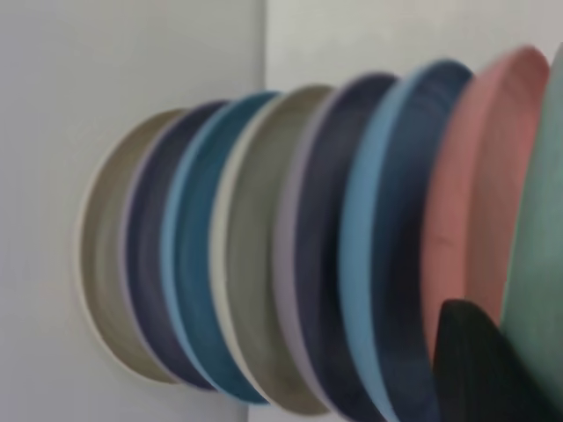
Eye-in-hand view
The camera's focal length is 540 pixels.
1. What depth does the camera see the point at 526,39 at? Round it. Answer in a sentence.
As far as I can tell, the point at 526,39 is 0.33 m from the camera.
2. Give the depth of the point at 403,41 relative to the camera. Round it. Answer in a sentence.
From the lens, the point at 403,41 is about 0.39 m away.
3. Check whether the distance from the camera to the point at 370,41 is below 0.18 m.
nope
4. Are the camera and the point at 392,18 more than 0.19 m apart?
yep
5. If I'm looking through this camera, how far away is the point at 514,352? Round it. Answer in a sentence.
As far as I can tell, the point at 514,352 is 0.10 m from the camera.
